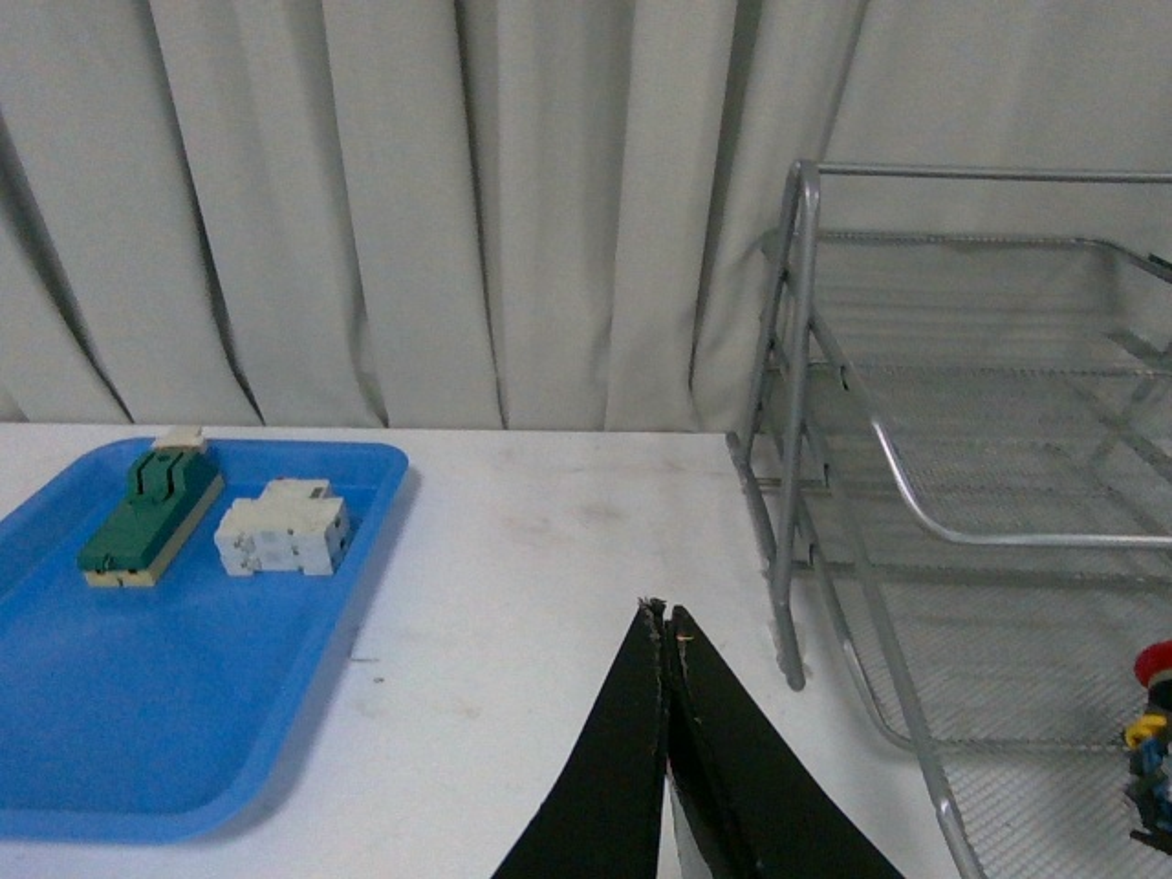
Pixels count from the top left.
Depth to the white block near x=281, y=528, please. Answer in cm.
Roughly 49.8 centimeters
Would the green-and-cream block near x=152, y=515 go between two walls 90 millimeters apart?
Yes
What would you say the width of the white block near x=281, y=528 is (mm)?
Roughly 87 millimeters
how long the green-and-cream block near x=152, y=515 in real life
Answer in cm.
Roughly 12.8 centimeters
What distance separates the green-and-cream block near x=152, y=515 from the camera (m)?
Roughly 0.524 meters
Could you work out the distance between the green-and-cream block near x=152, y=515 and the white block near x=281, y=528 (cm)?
Roughly 10.8 centimeters
